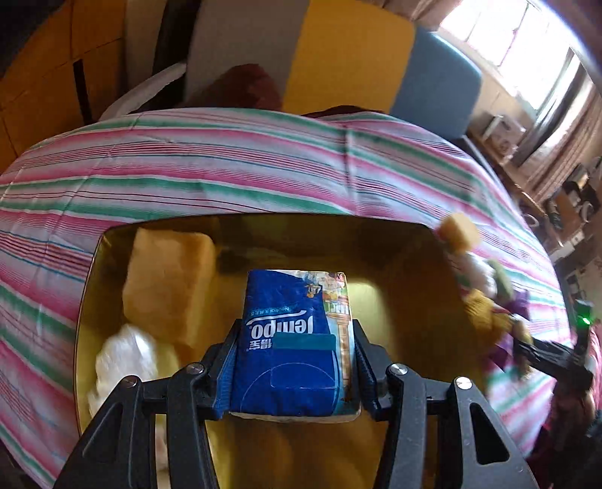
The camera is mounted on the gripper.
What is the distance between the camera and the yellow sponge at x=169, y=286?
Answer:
about 12.7 cm
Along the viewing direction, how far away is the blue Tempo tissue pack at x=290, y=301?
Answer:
about 10.6 cm
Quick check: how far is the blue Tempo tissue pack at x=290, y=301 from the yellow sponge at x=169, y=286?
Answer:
about 7.8 cm
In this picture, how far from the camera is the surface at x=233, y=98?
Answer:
about 56.0 cm
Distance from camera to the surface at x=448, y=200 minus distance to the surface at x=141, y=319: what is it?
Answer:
about 20.0 cm
